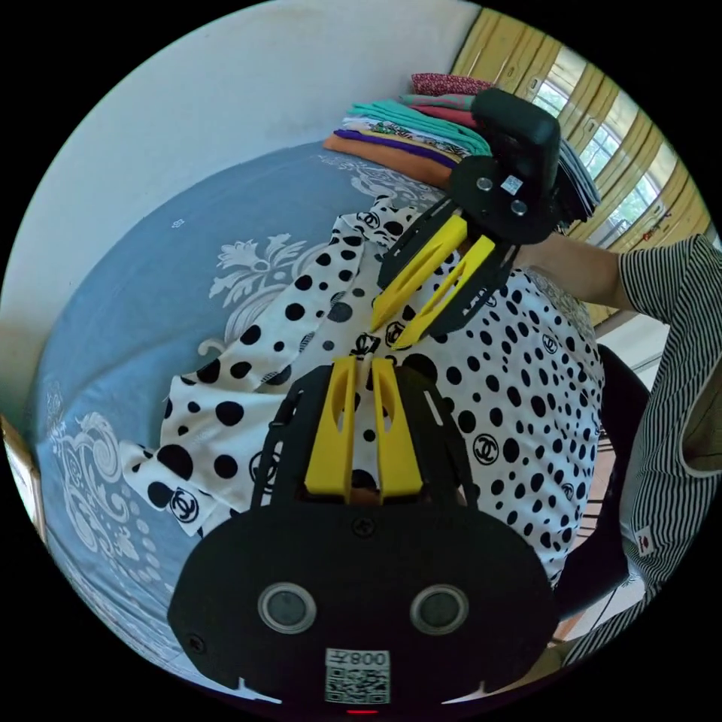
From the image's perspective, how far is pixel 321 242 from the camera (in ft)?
0.907

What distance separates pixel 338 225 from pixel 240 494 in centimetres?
35.9

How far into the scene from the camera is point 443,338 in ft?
0.844

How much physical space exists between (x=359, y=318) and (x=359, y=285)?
5.2cm

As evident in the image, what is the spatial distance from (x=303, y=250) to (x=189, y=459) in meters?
0.283

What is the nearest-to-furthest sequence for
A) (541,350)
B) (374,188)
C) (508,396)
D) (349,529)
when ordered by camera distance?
(349,529)
(508,396)
(541,350)
(374,188)

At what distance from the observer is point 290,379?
20.4 cm

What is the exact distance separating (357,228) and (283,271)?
0.131m

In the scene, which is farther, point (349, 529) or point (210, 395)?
point (210, 395)

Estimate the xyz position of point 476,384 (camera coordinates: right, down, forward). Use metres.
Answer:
(0.144, 0.021, 0.248)

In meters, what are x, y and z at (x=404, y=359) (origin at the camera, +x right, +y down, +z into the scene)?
(0.045, -0.010, 0.234)

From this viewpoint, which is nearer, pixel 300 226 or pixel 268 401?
pixel 268 401

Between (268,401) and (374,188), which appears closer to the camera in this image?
(268,401)

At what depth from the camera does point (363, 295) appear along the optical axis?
260mm

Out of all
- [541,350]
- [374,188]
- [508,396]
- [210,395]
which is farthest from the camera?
[374,188]

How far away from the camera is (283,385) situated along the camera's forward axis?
0.201 m

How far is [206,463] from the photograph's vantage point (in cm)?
13.5

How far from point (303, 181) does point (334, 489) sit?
523 mm

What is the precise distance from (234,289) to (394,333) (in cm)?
20.5

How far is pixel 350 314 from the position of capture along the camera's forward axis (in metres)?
0.246

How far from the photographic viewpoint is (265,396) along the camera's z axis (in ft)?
0.609

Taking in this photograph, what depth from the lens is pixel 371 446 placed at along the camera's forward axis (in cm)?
19.7

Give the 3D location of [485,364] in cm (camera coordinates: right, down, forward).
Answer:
(16.6, -0.5, 26.1)
